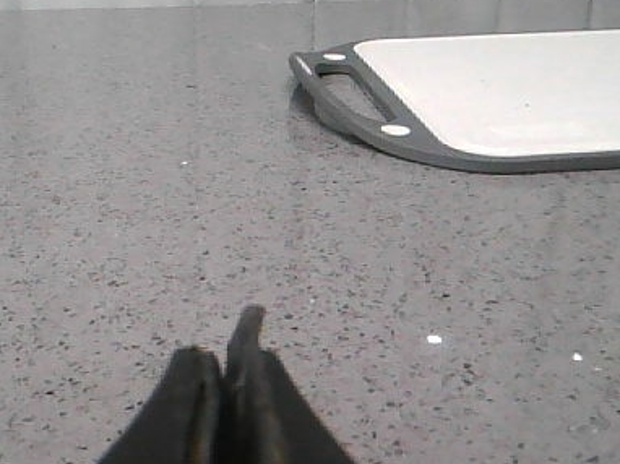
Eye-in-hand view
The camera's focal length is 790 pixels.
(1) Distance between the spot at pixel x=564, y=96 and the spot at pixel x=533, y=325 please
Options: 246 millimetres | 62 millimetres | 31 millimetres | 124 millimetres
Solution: 246 millimetres
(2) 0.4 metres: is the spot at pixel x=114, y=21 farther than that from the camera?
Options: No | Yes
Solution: Yes
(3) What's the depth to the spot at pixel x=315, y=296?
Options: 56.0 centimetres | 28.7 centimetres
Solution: 28.7 centimetres
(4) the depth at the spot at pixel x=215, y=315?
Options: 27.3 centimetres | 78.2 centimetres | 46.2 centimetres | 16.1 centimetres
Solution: 27.3 centimetres
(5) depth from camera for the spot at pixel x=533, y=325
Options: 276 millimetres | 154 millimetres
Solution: 276 millimetres
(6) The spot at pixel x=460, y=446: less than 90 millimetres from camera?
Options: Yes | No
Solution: No
